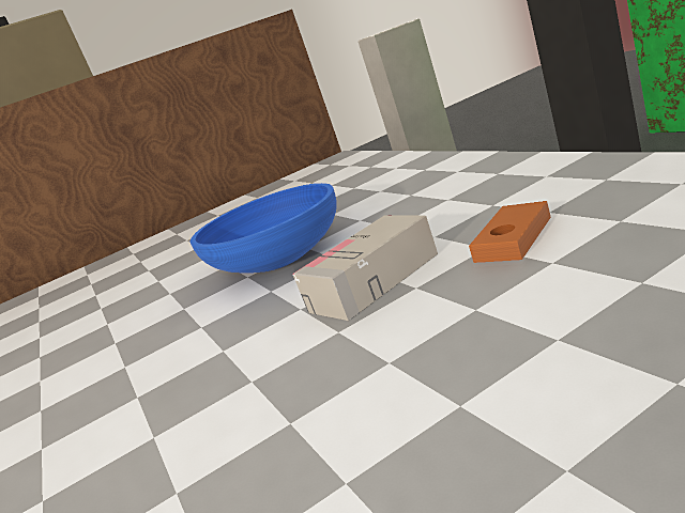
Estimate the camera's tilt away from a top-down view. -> 71°
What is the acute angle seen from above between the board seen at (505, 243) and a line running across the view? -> 56°
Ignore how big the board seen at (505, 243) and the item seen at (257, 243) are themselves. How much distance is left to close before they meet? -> 13.2 cm
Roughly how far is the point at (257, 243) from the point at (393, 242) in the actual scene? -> 11.6 cm
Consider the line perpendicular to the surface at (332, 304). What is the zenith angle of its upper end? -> 90°
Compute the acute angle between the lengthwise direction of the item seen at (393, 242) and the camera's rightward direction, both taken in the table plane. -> 43°
